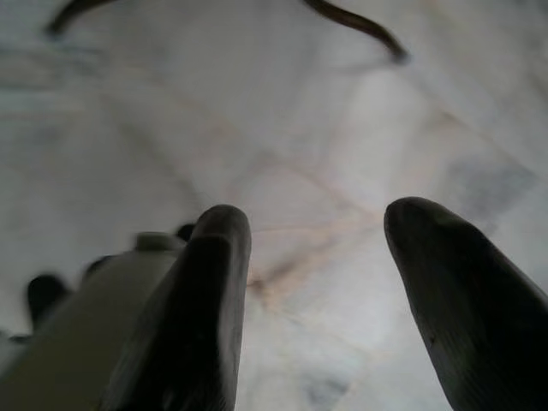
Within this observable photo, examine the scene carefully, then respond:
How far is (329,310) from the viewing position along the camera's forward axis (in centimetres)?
64.5

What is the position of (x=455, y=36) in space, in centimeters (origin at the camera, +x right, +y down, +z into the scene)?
(46.4, -40.8, 85.2)

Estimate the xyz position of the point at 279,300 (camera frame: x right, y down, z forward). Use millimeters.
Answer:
(14, 193, 638)

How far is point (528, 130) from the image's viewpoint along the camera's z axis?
825 millimetres

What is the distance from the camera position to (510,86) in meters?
0.857

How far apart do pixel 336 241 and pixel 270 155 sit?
0.677ft

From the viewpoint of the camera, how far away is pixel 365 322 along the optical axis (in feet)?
2.130

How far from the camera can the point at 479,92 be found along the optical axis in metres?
0.843

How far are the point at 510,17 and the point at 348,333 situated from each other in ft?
2.943

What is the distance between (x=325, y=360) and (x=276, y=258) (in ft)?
0.717

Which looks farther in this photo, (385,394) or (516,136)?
(516,136)

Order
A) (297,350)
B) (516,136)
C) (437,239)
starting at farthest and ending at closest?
(516,136) → (297,350) → (437,239)

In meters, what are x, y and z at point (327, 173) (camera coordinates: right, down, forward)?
(0.106, -0.048, 0.657)

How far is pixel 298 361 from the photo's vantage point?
0.638m

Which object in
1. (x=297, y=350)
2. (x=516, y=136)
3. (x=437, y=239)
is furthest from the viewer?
(x=516, y=136)

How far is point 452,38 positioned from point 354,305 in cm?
70.3

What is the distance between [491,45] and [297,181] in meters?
0.662

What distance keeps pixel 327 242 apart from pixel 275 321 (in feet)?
0.583

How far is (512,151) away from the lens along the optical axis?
79.5cm

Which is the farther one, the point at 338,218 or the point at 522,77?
the point at 522,77

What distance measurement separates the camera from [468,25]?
0.861 m

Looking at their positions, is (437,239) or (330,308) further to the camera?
(330,308)

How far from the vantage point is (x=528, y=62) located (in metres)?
0.870
